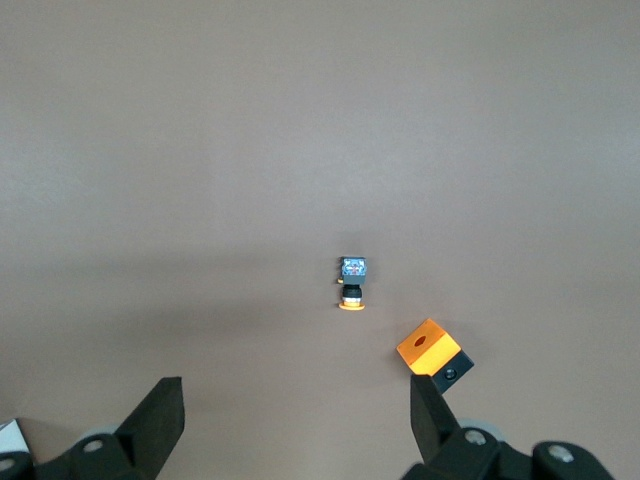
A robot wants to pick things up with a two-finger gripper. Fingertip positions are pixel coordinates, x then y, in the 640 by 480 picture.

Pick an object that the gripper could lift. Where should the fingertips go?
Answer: [[434, 382], [447, 324]]

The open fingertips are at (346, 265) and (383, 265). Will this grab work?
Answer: No

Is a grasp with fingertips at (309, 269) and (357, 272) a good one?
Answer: No

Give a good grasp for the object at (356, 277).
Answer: [[331, 281], [368, 281]]

